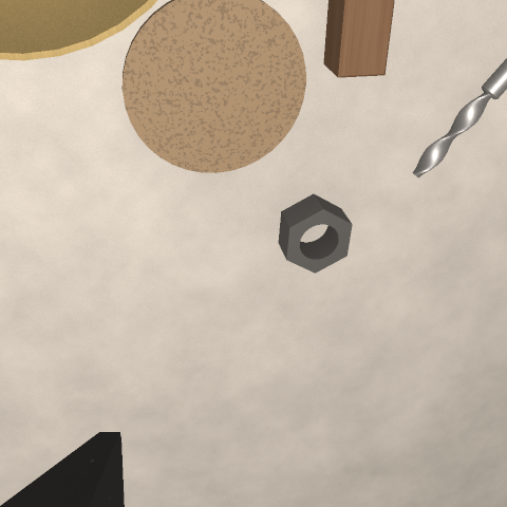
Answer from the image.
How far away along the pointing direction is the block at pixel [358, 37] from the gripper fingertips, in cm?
That'd be 23.4cm.
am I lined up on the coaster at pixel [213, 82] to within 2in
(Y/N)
N
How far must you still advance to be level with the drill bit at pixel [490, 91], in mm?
It's 278mm.
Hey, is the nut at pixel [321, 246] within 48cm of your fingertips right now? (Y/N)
Y
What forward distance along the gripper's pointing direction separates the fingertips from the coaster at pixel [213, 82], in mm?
Roughly 250mm ahead of the tips.
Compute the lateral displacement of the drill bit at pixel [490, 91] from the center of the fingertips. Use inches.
I'd say 4.3in to the right.
